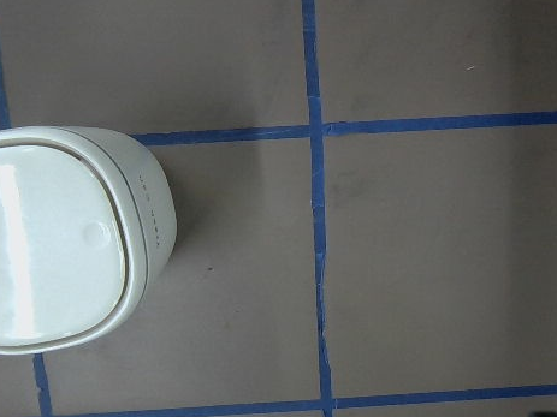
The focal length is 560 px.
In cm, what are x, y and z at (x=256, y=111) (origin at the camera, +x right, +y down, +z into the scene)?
(-1.7, -7.7, 44.3)

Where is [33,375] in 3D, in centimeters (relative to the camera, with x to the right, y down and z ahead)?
(-21.0, 14.3, 48.8)

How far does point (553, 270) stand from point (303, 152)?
236 mm

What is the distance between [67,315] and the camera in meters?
0.33

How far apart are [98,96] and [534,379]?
439 millimetres

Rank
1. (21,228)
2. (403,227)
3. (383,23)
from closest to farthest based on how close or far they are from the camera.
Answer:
1. (21,228)
2. (383,23)
3. (403,227)

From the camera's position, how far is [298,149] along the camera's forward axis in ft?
1.47

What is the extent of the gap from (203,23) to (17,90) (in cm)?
15.3

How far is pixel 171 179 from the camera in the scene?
0.45 metres

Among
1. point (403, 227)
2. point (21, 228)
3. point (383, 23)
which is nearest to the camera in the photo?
point (21, 228)

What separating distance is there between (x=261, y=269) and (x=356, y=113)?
0.15 m

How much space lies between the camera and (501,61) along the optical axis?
1.411ft

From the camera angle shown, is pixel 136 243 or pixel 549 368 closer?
pixel 136 243

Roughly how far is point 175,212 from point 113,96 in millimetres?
101

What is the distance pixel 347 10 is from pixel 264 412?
0.34 metres

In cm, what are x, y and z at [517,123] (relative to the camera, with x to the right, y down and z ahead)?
(19.3, -6.9, 43.8)

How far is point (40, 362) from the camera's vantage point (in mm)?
487

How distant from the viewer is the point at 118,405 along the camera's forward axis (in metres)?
0.49

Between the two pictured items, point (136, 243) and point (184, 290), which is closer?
point (136, 243)

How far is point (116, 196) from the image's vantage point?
0.32 meters

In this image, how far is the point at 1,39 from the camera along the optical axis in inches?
17.28

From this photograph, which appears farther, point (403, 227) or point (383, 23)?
point (403, 227)

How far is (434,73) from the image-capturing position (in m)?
0.43
